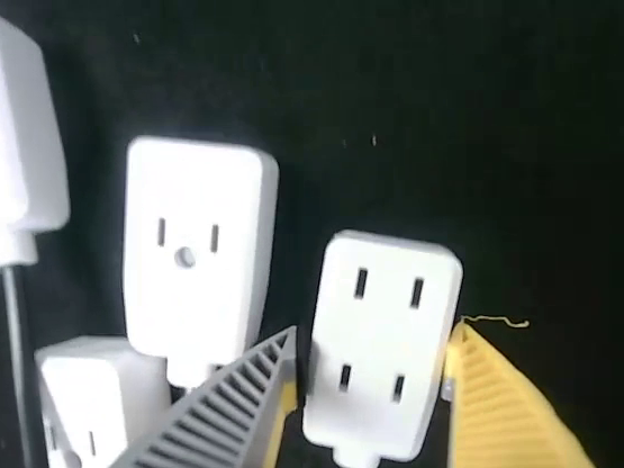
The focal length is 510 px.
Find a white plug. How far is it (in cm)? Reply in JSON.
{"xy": [388, 295], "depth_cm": 11.0}
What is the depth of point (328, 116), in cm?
12.1
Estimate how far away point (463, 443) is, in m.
0.091
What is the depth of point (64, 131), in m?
0.126
